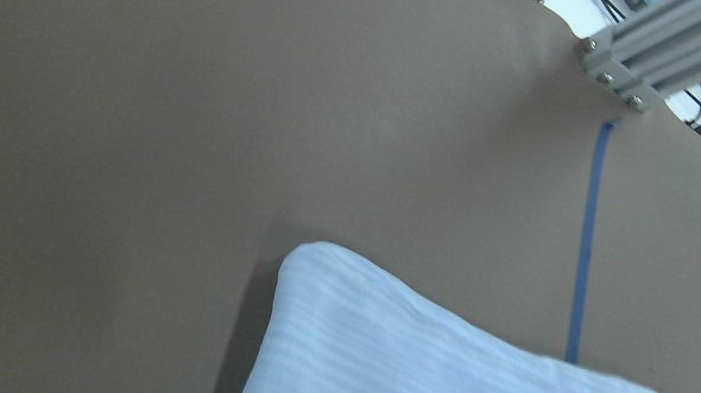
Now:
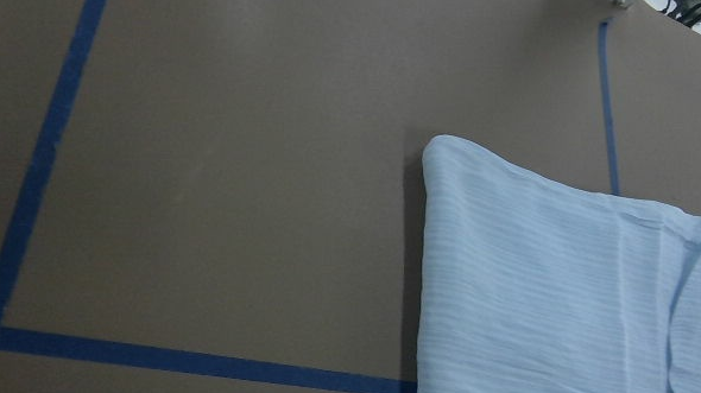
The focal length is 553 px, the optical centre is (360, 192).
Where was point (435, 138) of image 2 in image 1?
[301, 247]
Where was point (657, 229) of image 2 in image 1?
out of view
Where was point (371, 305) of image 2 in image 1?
out of view
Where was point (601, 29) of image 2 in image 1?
[604, 131]
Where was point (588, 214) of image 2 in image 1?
[519, 388]
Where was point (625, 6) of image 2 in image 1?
[641, 109]
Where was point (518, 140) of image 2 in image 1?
[442, 266]
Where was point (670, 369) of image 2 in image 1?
out of view
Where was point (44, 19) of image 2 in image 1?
out of view
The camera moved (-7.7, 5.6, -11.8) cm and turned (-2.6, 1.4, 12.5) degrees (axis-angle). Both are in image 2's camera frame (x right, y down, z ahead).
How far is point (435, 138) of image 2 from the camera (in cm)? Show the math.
Match in image 1: (301, 247)
Lens distortion: small
Without the rotation = (301, 247) rotated by (2.6, -1.4, -12.5) degrees = (298, 235)
Shift in x = 298 - 435 = -137 px
Pixels from centre = 298 - 360 = -62 px
Depth = (focal length * move right - pixels from centre * move ahead) / shift = (553 * (-7.7) - (-62) * (-11.8)) / (-137) = (-4258.1 - 731.6) / (-137) = -4989.7 / (-137) = 36.4 cm
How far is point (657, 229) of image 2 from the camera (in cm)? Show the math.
Match in image 1: out of view, so can't triangulate
Depth ~ 45.8 cm
